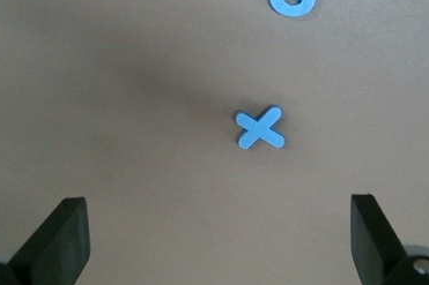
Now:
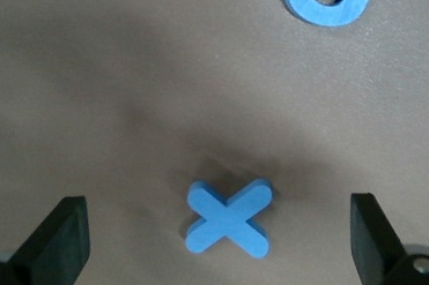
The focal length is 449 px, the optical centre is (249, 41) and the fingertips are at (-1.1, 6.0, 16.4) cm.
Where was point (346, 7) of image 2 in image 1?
[304, 4]
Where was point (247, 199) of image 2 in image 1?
[268, 116]
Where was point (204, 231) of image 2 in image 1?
[247, 136]
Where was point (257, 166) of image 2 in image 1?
[270, 97]
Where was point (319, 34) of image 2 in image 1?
[293, 21]
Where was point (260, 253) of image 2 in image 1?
[280, 144]
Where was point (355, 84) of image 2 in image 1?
[319, 46]
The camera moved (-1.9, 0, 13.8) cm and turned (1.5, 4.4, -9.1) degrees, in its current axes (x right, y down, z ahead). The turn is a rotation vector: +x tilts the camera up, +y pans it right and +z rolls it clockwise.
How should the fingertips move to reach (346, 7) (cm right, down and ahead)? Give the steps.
Match in image 1: (304, 4)
Lens distortion: small
Without the rotation = (304, 4) rotated by (-1.5, -4.4, 9.1) degrees = (274, 22)
Disparity in x = 274 − 346 = -72 px
Pixels from centre = 274 − 249 = 25 px
Depth = (focal length × move right − pixels from centre × move ahead) / disparity = (449 × (-1.9) − 25 × 13.8) / (-72) = (-853.1 − 345) / (-72) = -1198.1 / (-72) = 16.6 cm
Right of the camera = (x − centre x) × depth / focal length = (346 − 249) × 16.6 / 449 = 3.6 cm
Down from the camera = (y − centre y) × depth / focal length = (7 − 41) × 16.6 / 449 = -1.3 cm
From the fingertips = (right, down, depth) − fingertips = (3.6, -1.3, 16.6) − (-1.1, 6.0, 16.4) = (4.7, -7.3, 0.2) cm
Would the fingertips close on that exact spot? no
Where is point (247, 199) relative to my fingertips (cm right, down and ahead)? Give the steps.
Match in image 1: (268, 116)
Lens distortion: small
Without the rotation = (268, 116) rotated by (-1.5, -4.4, 9.1) degrees = (221, 127)
Disparity in y = 127 − 199 = -72 px
Pixels from centre = 127 − 41 = 86 px
Depth = (focal length × move down − pixels from centre × move ahead) / disparity = (449 × 0 − 86 × 13.8) / (-72) = (0 − 1186.8) / (-72) = -1186.8 / (-72) = 16.5 cm
Right of the camera = (x − centre x) × depth / focal length = (247 − 249) × 16.5 / 449 = -0.1 cm
Down from the camera = (y − centre y) × depth / focal length = (199 − 41) × 16.5 / 449 = 5.8 cm
From the fingertips = (right, down, depth) − fingertips = (-0.1, 5.8, 16.5) − (-1.1, 6.0, 16.4) = (1.0, -0.2, 0.1) cm
Would the fingertips close on that exact spot? yes
